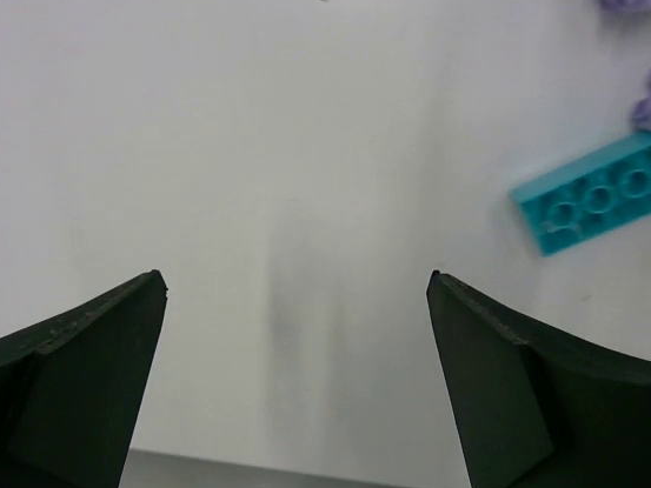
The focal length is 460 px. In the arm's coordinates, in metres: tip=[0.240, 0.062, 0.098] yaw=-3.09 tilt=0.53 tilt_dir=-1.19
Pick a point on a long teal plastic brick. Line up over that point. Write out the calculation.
Long teal plastic brick: pixel (624, 181)
Going straight down, the gripper lands at: (339, 193)
Gap right in the image ≈ 0.131 m
Gap up in the image ≈ 0.016 m
Image right, in the arm's axes = (cos(yaw), sin(yaw)) = (cos(-3.09), sin(-3.09)) = (-0.999, -0.052)
Image up, in the arm's axes = (-sin(yaw), cos(yaw)) = (0.052, -0.999)
Move = gap right × image right + gap up × image up = 0.131 × (-0.999, -0.052) + 0.016 × (0.052, -0.999) = (-0.130, -0.023) m
Target = tip + move = (0.240, 0.062) + (-0.130, -0.023) = (0.110, 0.039) m
Length of the move = √((-0.130)² + (-0.023)²) = 0.132 m
Already lined up (within 0.02 m)? 0.132 ≥ 0.02, so no
